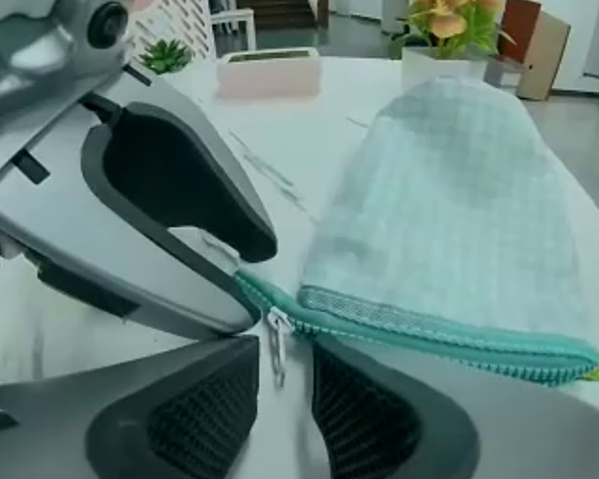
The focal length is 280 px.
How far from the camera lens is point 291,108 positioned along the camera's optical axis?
30.7 centimetres

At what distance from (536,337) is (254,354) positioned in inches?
4.13

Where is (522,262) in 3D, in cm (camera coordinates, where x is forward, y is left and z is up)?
(12.0, -10.9, -1.4)

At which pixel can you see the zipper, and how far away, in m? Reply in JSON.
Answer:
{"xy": [444, 333], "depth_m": 0.098}

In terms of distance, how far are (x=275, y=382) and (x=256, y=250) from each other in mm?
65

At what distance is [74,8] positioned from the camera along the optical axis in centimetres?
6.6

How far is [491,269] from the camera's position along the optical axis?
0.390ft

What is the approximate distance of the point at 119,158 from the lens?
0.380ft

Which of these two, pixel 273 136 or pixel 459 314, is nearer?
pixel 459 314

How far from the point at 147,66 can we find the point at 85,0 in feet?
0.932

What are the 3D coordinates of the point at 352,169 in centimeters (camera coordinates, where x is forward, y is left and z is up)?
(16.3, -3.2, 4.1)

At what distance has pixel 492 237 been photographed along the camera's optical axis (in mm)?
131

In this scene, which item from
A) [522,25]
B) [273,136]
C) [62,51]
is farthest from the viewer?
[522,25]

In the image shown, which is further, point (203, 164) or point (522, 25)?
point (522, 25)

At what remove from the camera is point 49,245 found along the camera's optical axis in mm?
72

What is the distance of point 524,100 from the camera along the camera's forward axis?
2.275m

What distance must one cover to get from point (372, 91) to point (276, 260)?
29.5cm

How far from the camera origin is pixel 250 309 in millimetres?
121
